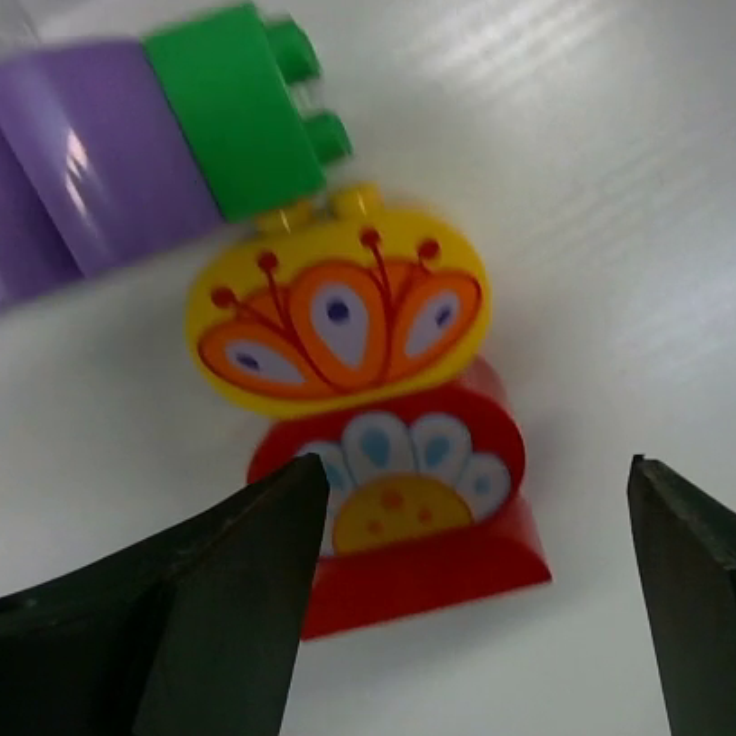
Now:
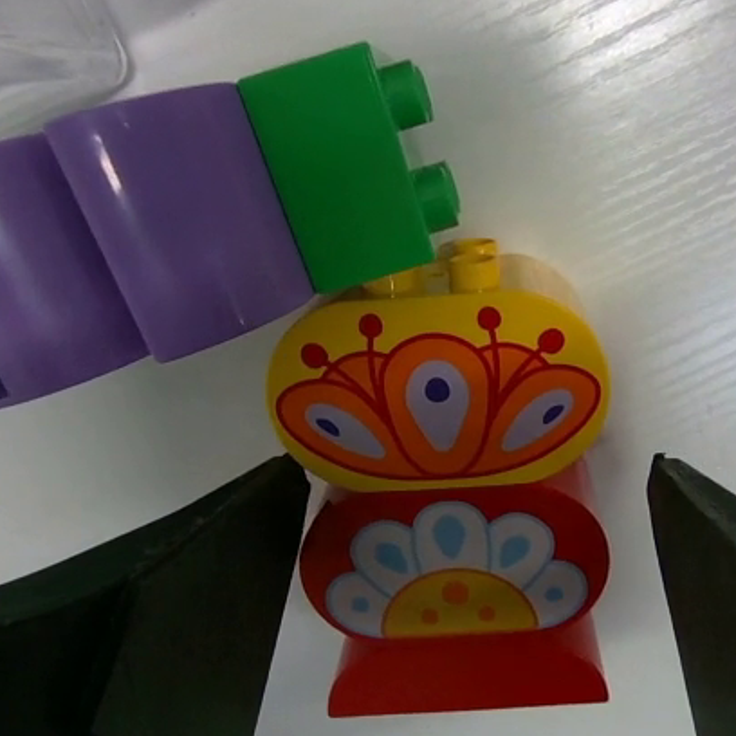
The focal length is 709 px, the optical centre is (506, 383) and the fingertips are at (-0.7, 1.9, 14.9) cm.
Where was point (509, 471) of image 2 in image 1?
[415, 375]
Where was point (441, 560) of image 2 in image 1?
[372, 470]
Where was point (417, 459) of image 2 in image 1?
[332, 378]
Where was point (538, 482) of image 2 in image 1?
[445, 384]
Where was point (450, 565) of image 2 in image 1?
[381, 474]
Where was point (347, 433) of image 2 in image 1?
[266, 365]
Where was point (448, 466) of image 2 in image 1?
[361, 380]
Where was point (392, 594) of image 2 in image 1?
[336, 511]
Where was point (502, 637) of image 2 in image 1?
[443, 536]
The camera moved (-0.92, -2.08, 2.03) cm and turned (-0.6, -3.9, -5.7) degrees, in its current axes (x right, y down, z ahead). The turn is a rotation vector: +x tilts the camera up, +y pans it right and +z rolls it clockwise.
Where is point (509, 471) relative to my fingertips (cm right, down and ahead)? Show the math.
Match in image 1: (415, 375)
Lens distortion: small
Without the rotation = (415, 375) rotated by (0.6, 3.9, 5.7) degrees = (465, 361)
Disparity in y = 361 - 471 = -110 px
Pixels from centre = 361 - 383 = -22 px
Depth = (focal length × move down - pixels from centre × move ahead) / disparity = (709 × (-2.08) - (-22) × 2.03) / (-110) = (-1474.72 - (-44.66)) / (-110) = -1430.06 / (-110) = 13.0 cm
Right of the camera = (x - centre x) × depth / focal length = (509 - 506) × 13.0 / 709 = 0.1 cm
Down from the camera = (y - centre y) × depth / focal length = (471 - 383) × 13.0 / 709 = 1.6 cm
Offset = (right, down, depth) - fingertips = (0.1, 1.6, 13.0) - (-0.7, 1.9, 14.9) = (0.8, -0.3, -1.9) cm
Is that point where the fingertips would close? maybe
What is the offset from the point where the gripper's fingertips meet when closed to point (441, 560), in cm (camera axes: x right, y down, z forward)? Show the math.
Match in image 1: (372, 470)
Lens distortion: small
Without the rotation = (372, 470) rotated by (0.6, 3.9, 5.7) degrees = (414, 450)
Disparity in y = 450 - 560 = -110 px
Pixels from centre = 450 - 383 = 67 px
Depth = (focal length × move down - pixels from centre × move ahead) / disparity = (709 × (-2.08) - 67 × 2.03) / (-110) = (-1474.72 - 136.01) / (-110) = -1610.73 / (-110) = 14.6 cm
Right of the camera = (x - centre x) × depth / focal length = (441 - 506) × 14.6 / 709 = -1.3 cm
Down from the camera = (y - centre y) × depth / focal length = (560 - 383) × 14.6 / 709 = 3.6 cm
Offset = (right, down, depth) - fingertips = (-1.3, 3.6, 14.6) - (-0.7, 1.9, 14.9) = (-0.6, 1.7, -0.3) cm
Is that point where the fingertips would close? yes
